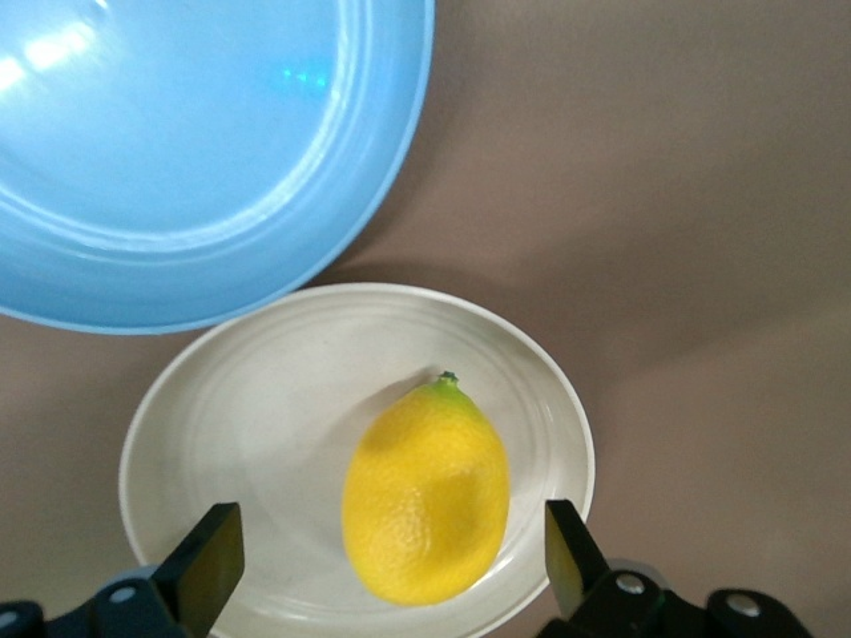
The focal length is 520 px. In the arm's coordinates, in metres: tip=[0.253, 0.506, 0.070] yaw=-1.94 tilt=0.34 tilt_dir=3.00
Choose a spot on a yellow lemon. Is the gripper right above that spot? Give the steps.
Yellow lemon: pixel (428, 495)
Where the gripper would land: (390, 429)
Error right in the image ≈ 0.013 m
Error up in the image ≈ -0.013 m
Image right, in the arm's axes = (cos(yaw), sin(yaw)) = (cos(-1.94), sin(-1.94)) = (-0.361, -0.933)
Image up, in the arm's axes = (-sin(yaw), cos(yaw)) = (0.933, -0.361)
Move = error right * image right + error up * image up = 0.013 * (-0.361, -0.933) + (-0.013) * (0.933, -0.361) = (-0.017, -0.007) m
New position = tip + move = (0.253, 0.506) + (-0.017, -0.007) = (0.236, 0.499) m
Distance to move = sqrt((-0.017)^2 + (-0.007)^2) = 0.018 m
Lined up (within 0.02 m)? 0.018 < 0.02, so yes
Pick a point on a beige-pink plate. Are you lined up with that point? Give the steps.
Beige-pink plate: pixel (173, 412)
Where the gripper would land: (390, 429)
Error right in the image ≈ -0.086 m
Error up in the image ≈ 0.004 m
Image right, in the arm's axes = (cos(yaw), sin(yaw)) = (cos(-1.94), sin(-1.94)) = (-0.361, -0.933)
Image up, in the arm's axes = (-sin(yaw), cos(yaw)) = (0.933, -0.361)
Move = error right * image right + error up * image up = -0.086 * (-0.361, -0.933) + 0.004 * (0.933, -0.361) = (0.035, 0.079) m
New position = tip + move = (0.253, 0.506) + (0.035, 0.079) = (0.288, 0.585) m
Distance to move = sqrt(0.035^2 + 0.079^2) = 0.086 m
Lined up (within 0.02 m)? 0.086 >= 0.02, so no
